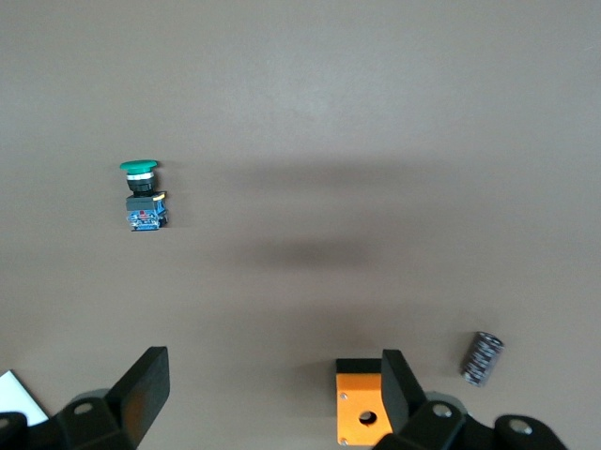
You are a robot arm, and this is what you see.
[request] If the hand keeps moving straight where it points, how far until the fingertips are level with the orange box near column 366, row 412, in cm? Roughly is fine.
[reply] About 25 centimetres
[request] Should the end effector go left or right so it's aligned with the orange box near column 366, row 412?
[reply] Right
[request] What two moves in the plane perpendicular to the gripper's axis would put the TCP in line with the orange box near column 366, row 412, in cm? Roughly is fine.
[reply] Right by 9 centimetres and down by 20 centimetres
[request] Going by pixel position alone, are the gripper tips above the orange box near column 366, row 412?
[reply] Yes
